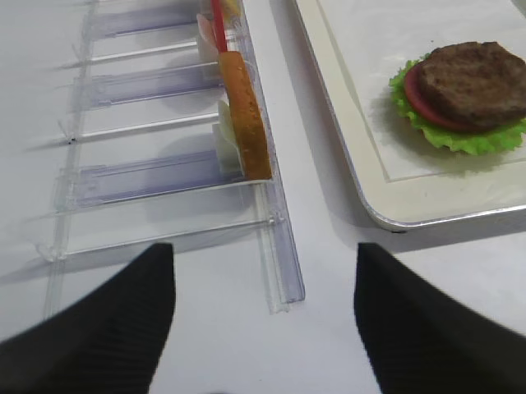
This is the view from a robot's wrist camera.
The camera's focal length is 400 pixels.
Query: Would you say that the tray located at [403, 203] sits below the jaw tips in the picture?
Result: no
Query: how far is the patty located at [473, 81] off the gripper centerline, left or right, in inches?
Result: right by 6.6
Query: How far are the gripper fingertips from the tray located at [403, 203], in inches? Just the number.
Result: 8.5
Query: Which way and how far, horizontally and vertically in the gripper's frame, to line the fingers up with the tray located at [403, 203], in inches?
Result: right by 4.2 / down by 2.4
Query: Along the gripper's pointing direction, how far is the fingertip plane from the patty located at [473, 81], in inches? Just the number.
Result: 8.9
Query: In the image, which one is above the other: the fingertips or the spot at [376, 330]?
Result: the fingertips
